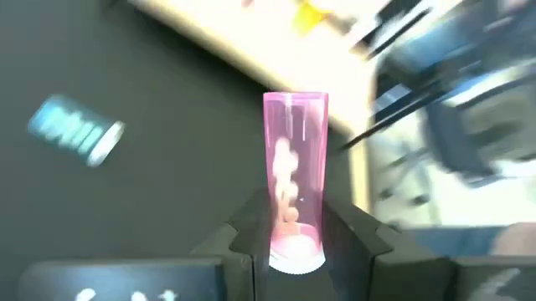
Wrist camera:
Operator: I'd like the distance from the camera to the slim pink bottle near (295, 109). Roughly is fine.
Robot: 8 centimetres
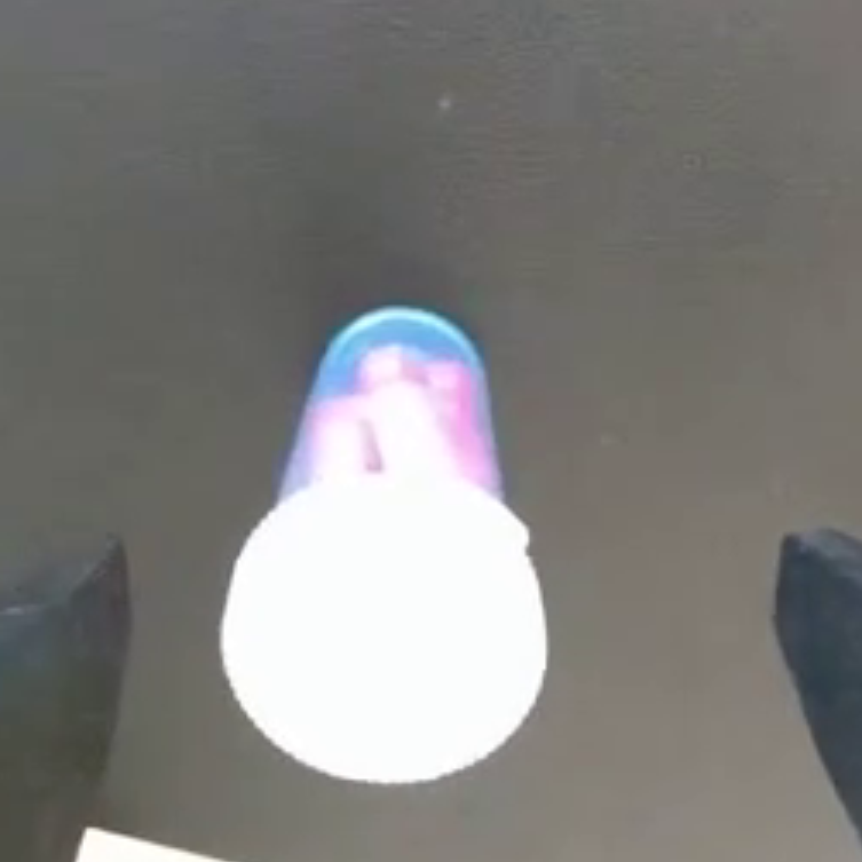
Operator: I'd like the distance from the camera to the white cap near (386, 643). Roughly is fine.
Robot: 8 centimetres
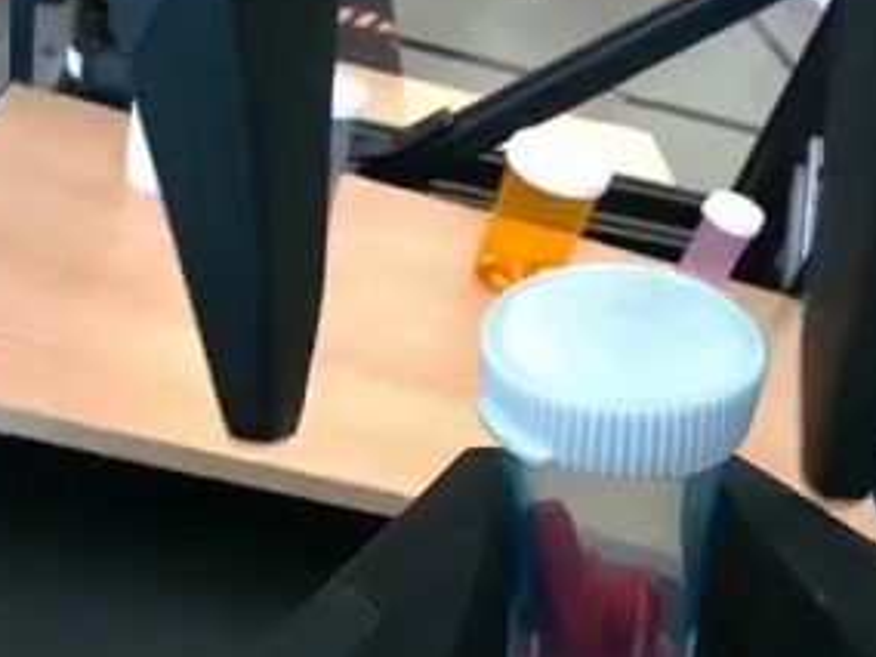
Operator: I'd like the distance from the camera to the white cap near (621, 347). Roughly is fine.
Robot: 9 centimetres
